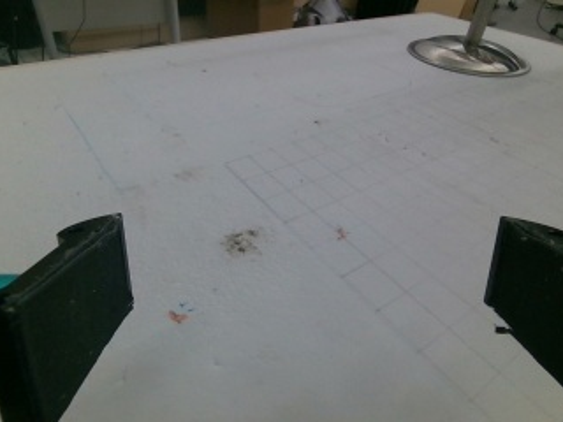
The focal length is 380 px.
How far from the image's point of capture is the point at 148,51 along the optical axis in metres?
0.441

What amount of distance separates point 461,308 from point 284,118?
207 millimetres

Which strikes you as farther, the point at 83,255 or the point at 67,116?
the point at 67,116

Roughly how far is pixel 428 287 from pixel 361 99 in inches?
9.07

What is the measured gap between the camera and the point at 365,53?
48.8cm

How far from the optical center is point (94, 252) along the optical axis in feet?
0.239

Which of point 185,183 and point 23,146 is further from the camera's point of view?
point 23,146

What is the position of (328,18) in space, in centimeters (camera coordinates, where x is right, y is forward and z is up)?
(29.4, 243.4, 122.7)

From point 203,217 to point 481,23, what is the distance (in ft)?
1.474

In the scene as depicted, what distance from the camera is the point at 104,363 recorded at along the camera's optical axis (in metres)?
0.148

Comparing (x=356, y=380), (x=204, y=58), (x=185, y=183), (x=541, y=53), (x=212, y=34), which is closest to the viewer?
(x=356, y=380)

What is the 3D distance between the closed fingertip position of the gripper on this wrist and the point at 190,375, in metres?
0.078

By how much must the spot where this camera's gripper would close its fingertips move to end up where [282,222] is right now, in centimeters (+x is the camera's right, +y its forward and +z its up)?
(-0.6, 10.8, 0.1)

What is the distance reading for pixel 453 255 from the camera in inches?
8.28

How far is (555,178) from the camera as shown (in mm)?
281

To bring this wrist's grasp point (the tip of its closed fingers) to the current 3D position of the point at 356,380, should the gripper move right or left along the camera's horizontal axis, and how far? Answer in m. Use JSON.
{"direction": "right", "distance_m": 0.023}

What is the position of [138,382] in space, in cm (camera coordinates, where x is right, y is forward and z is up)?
(-5.5, 14.3, -6.6)

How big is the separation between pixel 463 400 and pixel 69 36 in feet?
8.344

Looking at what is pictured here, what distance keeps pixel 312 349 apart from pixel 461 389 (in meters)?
0.060

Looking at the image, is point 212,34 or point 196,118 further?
point 212,34

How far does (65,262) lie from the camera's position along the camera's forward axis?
65 mm

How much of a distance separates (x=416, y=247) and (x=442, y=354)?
65 millimetres

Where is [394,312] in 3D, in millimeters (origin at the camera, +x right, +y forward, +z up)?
(52, 178, -47)

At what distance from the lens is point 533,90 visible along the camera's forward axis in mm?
421

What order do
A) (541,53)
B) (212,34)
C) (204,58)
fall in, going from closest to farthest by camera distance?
(204,58)
(541,53)
(212,34)

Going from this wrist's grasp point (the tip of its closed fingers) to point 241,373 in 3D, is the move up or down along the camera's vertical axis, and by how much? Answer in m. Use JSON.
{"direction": "down", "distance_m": 0.057}

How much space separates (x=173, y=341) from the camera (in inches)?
6.20
